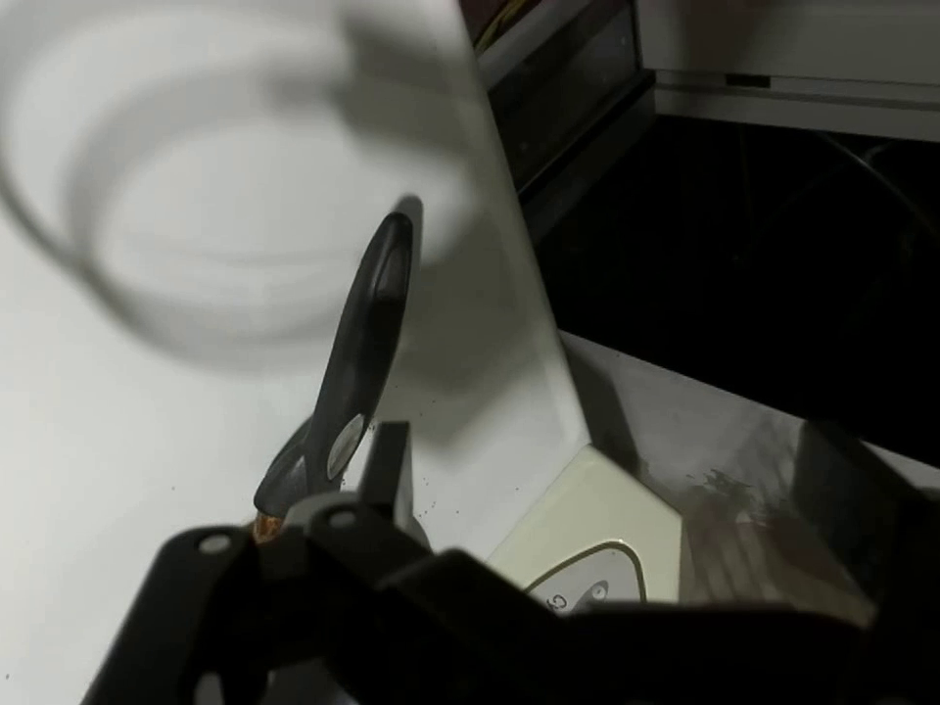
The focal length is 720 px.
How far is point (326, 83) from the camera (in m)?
0.309
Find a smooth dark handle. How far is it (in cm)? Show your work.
Location: (370, 326)
Endpoints: (333, 346), (391, 363)
Size in the image = √((391 - 333)² + (363 - 346)²) = 60 px
Actual size ≈ 2.5 cm
Distance = focal length · actual size / size in the image = 720 · 2.5 / 60 = 30.0 cm
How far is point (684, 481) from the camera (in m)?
0.860
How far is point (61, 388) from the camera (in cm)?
27.3
